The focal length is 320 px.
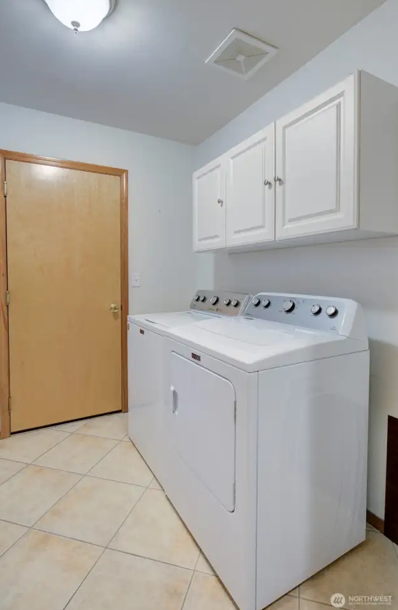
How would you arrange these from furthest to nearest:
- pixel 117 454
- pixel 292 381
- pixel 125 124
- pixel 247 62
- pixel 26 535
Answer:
pixel 125 124 → pixel 117 454 → pixel 247 62 → pixel 26 535 → pixel 292 381

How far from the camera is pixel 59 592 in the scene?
1.20 meters

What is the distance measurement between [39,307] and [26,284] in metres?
0.19

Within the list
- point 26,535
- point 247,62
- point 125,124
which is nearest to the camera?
point 26,535

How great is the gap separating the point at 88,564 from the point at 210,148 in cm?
283

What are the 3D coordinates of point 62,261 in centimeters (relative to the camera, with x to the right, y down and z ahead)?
(-104, -33, 245)

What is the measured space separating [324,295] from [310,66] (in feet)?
4.13

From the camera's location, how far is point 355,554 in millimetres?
1376

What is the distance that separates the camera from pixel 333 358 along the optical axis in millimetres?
1224

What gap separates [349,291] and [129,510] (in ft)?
5.10

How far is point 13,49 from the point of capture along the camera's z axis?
1.68m

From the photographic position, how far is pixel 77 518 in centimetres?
157

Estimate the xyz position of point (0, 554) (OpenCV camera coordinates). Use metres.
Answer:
(-0.83, 1.05, 1.36)

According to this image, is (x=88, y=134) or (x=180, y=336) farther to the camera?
(x=88, y=134)

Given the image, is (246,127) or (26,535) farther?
(246,127)

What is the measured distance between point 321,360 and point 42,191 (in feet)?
7.32

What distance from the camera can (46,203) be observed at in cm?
238

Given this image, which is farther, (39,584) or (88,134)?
(88,134)

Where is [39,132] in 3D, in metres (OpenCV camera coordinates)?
(-1.15, -1.25, 2.33)

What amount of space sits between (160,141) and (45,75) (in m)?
1.06

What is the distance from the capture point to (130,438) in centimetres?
230

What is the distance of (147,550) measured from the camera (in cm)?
139

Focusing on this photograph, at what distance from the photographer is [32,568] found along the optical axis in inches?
50.9
